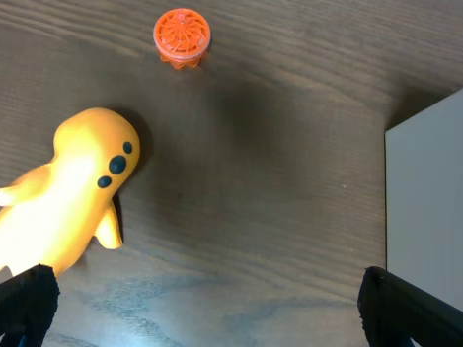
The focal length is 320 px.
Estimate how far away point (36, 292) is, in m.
0.087
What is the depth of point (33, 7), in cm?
31.2
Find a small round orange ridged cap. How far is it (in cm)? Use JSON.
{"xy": [183, 28], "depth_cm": 28.8}
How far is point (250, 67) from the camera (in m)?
0.312
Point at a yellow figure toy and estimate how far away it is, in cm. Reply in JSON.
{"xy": [57, 212], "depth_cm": 21.2}
